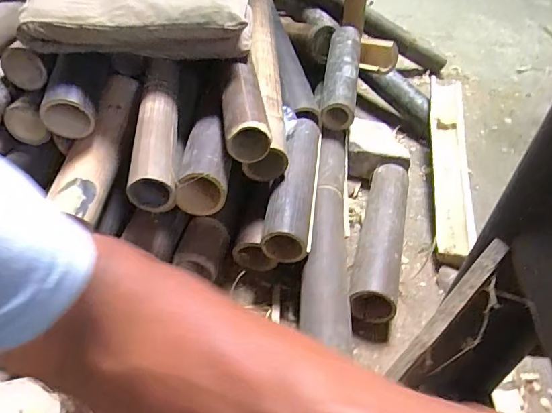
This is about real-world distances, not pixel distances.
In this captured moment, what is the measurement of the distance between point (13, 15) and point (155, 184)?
0.424 metres

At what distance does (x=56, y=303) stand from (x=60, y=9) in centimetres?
47.1

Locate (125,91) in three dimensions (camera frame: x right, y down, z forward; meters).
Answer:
(-0.228, -0.174, 0.652)

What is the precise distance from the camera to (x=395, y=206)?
25.85 inches

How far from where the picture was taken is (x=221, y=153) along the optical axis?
0.540m

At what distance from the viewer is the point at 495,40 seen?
4.243 feet

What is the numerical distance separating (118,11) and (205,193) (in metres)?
0.255

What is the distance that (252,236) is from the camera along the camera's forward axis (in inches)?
23.41

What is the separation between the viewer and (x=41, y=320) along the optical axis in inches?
7.86

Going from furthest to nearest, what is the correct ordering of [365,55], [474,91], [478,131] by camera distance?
[474,91]
[478,131]
[365,55]

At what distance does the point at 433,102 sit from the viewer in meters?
0.871

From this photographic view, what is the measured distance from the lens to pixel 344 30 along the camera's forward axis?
87.2 centimetres

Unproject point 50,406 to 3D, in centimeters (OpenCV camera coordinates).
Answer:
(-24.3, 21.6, 46.6)

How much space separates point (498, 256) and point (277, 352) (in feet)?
0.574

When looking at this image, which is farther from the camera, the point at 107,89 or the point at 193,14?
the point at 107,89

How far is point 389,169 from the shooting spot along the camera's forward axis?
74.3 cm

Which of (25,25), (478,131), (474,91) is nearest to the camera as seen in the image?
(25,25)

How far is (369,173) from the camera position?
786 mm

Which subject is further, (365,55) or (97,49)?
(365,55)

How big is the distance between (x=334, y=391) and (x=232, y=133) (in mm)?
386

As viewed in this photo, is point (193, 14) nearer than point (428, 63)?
Yes

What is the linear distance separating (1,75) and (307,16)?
71.6 cm

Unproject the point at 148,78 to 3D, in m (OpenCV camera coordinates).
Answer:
(-0.192, -0.193, 0.651)
